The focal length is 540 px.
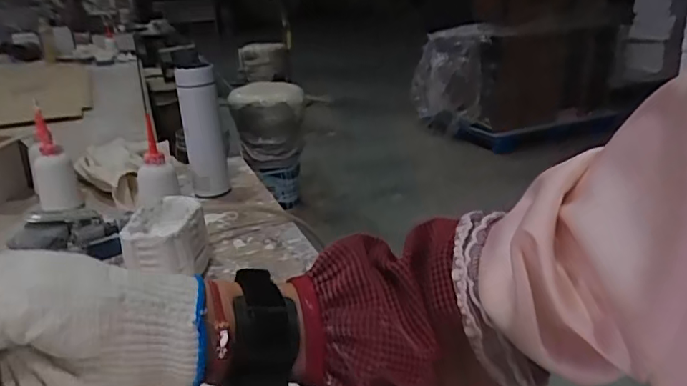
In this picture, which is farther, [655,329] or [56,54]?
[56,54]

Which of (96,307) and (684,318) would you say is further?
(96,307)

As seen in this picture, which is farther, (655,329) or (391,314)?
(391,314)

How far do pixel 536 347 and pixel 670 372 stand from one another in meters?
0.068

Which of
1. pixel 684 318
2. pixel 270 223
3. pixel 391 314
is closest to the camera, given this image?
pixel 684 318

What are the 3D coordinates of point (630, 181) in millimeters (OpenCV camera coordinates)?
(119, -5, 225)

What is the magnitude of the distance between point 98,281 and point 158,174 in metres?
0.589

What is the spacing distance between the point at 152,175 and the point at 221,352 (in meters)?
0.600

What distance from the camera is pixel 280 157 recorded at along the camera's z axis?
270.0 cm

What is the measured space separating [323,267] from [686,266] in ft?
0.597

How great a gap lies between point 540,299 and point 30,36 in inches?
110.87

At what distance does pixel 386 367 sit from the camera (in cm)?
27.3

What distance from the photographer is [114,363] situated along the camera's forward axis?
0.248m

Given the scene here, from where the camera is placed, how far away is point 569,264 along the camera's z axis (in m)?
0.253

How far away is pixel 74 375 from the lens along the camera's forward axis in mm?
248

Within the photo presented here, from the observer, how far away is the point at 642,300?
20.7 centimetres

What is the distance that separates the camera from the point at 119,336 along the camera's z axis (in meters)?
0.245

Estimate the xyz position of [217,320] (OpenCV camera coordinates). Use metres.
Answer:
(-0.063, 0.064, 0.272)

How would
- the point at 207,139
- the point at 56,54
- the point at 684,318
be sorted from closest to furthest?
the point at 684,318 < the point at 207,139 < the point at 56,54

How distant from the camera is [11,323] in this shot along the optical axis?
23.0 centimetres

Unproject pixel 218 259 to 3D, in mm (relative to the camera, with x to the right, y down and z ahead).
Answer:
(-168, 89, 730)

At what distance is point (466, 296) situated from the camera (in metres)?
0.290

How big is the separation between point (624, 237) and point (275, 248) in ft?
1.901
